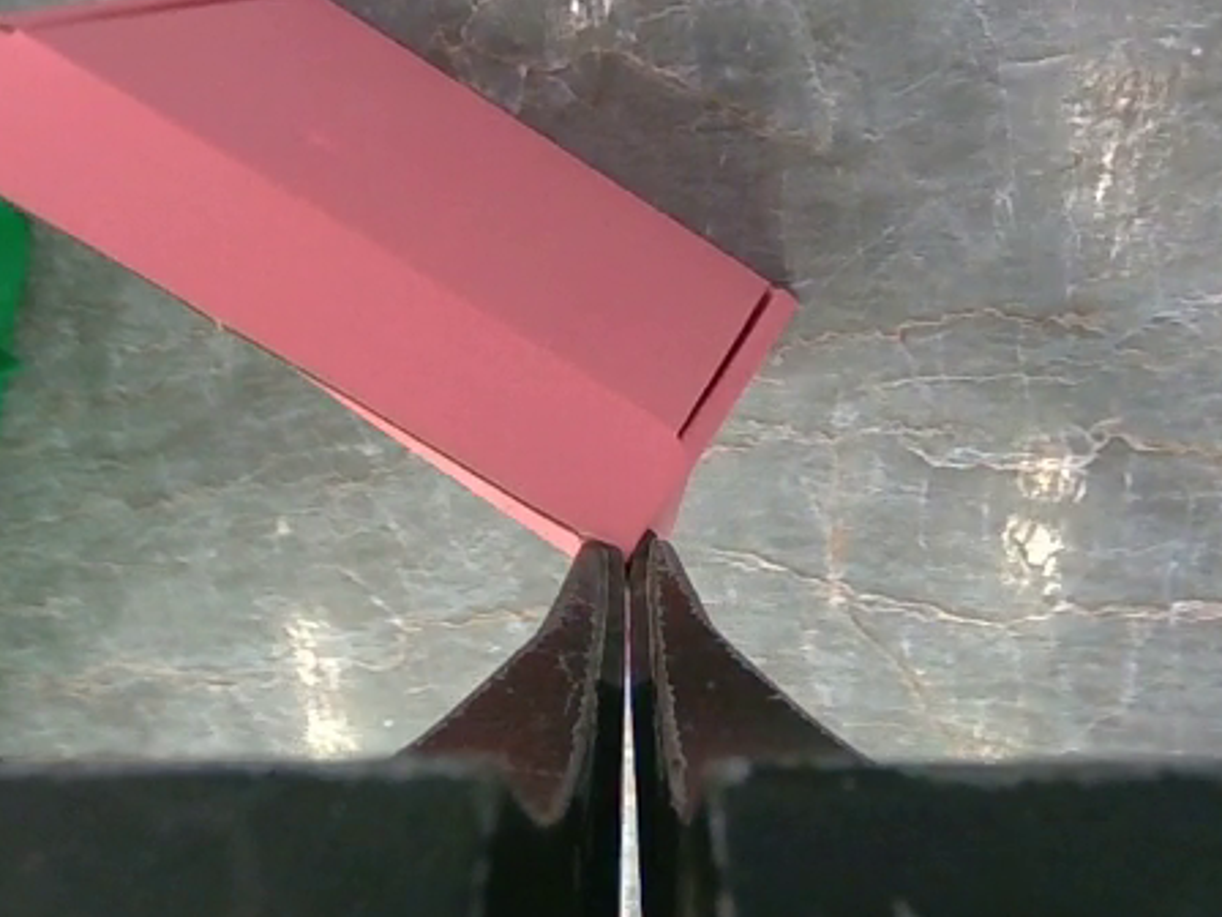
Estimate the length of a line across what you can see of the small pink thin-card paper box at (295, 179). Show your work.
Physical size ≈ 12.6 cm
Endpoints: (25, 14), (714, 436)
Apparent size = √((714 - 25)² + (436 - 14)²) = 808 px
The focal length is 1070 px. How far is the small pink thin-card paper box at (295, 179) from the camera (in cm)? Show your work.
Distance from the camera = focal length × physical size / apparent size = 1070 × 12.6 / 808 = 16.7 cm
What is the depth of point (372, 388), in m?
0.150
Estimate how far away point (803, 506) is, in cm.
24.4
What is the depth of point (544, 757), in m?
0.077
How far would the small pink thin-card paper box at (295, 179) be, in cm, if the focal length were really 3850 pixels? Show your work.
Distance from the camera = focal length × physical size / apparent size = 3850 × 12.6 / 808 = 60.0 cm
